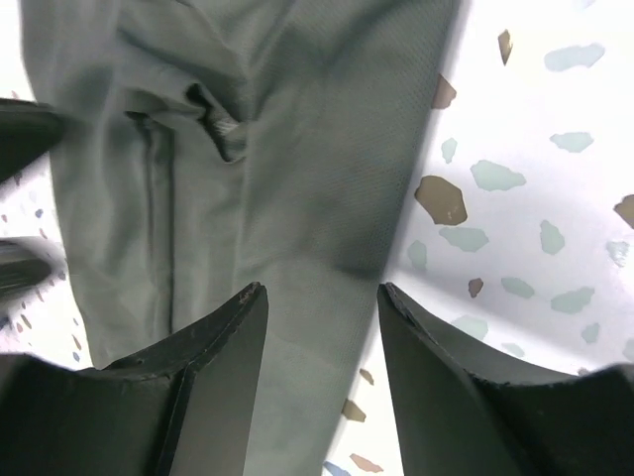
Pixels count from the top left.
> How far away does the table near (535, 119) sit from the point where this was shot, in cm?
11.8 centimetres.
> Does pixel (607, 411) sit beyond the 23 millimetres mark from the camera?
Yes.
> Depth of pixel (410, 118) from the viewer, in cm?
13.5 centimetres.
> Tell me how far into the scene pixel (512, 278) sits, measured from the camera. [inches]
5.5 inches.
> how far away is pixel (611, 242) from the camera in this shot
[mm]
120 millimetres.
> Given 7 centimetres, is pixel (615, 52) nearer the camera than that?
No.
